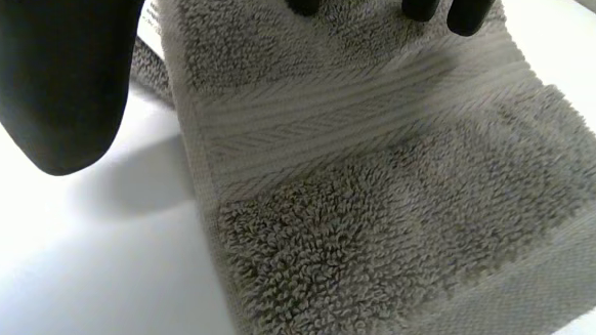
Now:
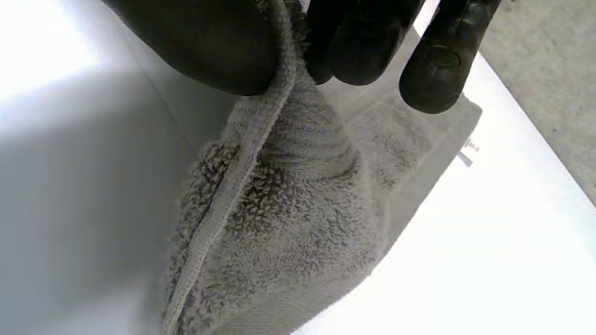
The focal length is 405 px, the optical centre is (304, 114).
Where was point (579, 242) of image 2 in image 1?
out of view
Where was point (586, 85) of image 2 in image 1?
out of view
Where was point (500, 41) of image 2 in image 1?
out of view
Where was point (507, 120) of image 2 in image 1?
out of view
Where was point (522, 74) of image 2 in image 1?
out of view
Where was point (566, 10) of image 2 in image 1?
out of view
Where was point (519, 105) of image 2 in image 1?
out of view
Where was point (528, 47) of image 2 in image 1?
out of view
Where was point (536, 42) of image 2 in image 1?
out of view
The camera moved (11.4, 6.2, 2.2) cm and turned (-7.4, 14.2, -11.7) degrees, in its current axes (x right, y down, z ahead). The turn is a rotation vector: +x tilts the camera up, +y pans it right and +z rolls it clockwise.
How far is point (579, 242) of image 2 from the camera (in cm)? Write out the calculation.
Same point in image 1: out of view, so can't triangulate
Estimated depth: about 48.6 cm
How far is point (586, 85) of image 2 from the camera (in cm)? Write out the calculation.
Same point in image 1: out of view, so can't triangulate
Estimated depth: about 53.9 cm
